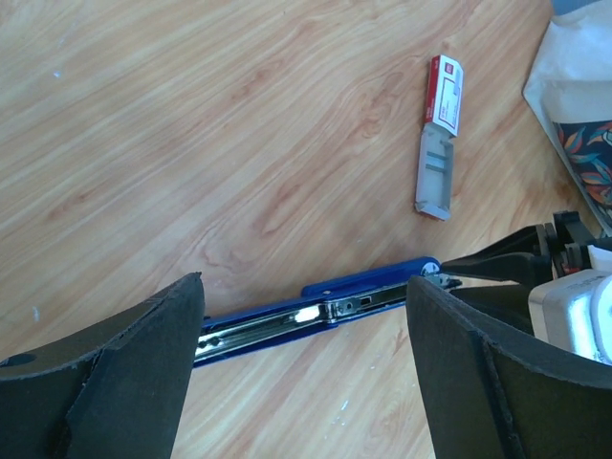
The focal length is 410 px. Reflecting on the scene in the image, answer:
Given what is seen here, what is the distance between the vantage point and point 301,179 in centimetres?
30.6

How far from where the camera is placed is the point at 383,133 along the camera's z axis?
1.177 feet

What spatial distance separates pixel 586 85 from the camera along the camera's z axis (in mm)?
461

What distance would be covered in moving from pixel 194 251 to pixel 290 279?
0.239 ft

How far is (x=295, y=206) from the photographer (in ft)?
0.992

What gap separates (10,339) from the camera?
0.201 m

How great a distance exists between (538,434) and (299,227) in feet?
0.799

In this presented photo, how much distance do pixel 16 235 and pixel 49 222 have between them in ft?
0.051

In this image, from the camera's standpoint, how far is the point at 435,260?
1.192 feet

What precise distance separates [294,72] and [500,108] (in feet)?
0.927

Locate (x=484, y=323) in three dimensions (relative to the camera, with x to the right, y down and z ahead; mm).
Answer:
(43, 23, 99)

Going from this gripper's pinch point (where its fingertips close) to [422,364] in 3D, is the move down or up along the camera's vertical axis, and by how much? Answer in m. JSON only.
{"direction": "down", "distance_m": 0.023}

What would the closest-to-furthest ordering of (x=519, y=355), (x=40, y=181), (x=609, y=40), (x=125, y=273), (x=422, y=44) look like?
(x=519, y=355), (x=40, y=181), (x=125, y=273), (x=422, y=44), (x=609, y=40)

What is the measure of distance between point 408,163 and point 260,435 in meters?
0.253

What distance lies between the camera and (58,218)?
216 mm

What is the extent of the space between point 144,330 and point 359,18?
0.336 metres

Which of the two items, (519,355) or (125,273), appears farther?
(125,273)

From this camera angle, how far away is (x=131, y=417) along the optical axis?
0.283 ft

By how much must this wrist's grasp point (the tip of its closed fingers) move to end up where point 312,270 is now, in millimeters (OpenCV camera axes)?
(5, 11, 157)

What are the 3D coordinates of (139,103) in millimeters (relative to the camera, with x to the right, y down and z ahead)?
(-98, -74, 243)

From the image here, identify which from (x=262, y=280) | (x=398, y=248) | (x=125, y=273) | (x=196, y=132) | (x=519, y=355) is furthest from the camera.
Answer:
(x=398, y=248)

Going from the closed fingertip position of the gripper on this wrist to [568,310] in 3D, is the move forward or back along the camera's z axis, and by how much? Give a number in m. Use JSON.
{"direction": "forward", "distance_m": 0.025}

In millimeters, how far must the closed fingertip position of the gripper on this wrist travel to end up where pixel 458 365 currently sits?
65

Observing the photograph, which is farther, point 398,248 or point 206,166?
point 398,248

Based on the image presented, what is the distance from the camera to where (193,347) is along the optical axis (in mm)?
135

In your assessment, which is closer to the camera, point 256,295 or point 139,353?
point 139,353

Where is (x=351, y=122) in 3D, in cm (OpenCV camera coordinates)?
(3.7, -8.7, 33.8)
